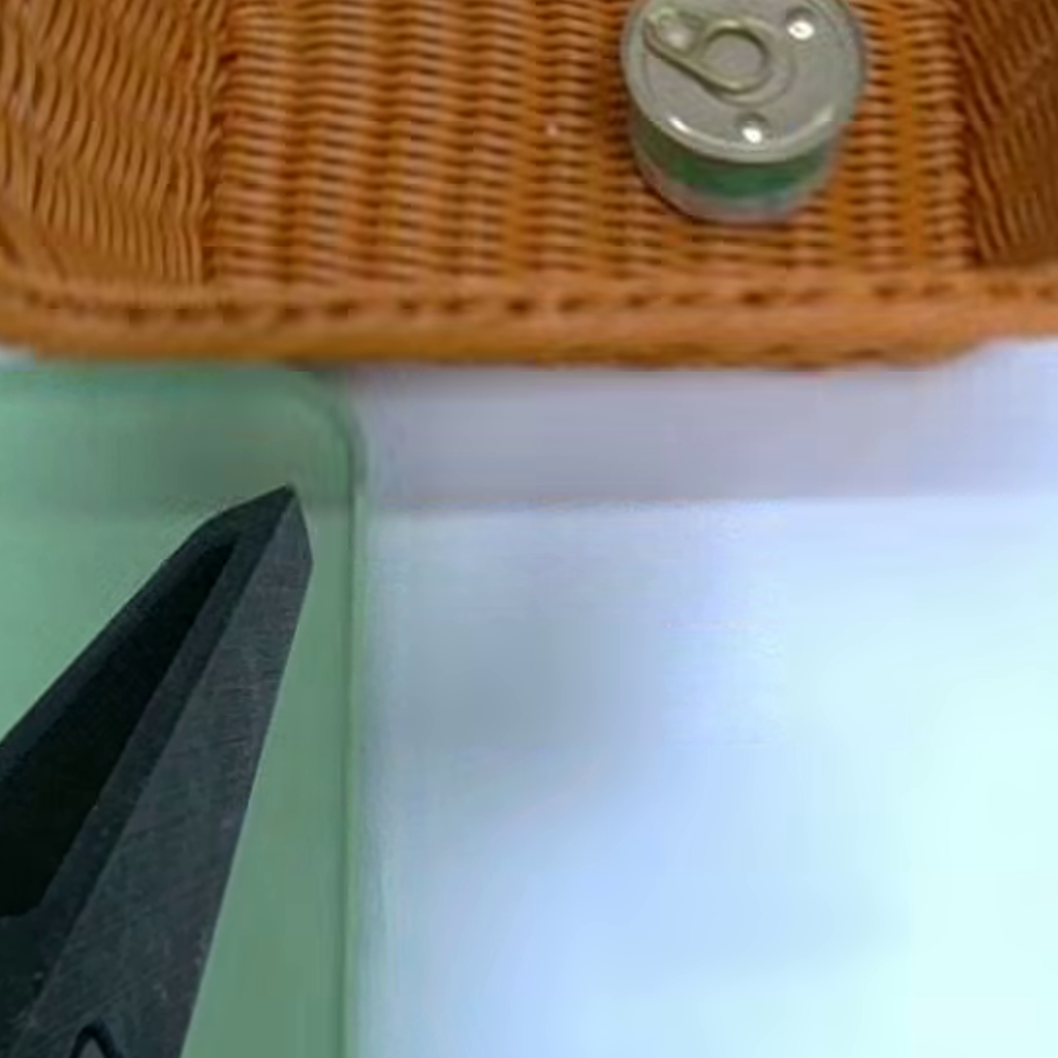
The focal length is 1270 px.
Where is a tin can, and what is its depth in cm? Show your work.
Location: (744, 53)
Endpoints: (628, 87), (861, 87)
Apparent size = 861 - 628 = 233 px
True size ≈ 6.4 cm
Distance = focal length × true size / apparent size = 1270 × 6.4 / 233 = 34.9 cm
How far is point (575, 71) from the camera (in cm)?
38.5
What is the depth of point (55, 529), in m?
0.342
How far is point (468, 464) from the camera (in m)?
0.355
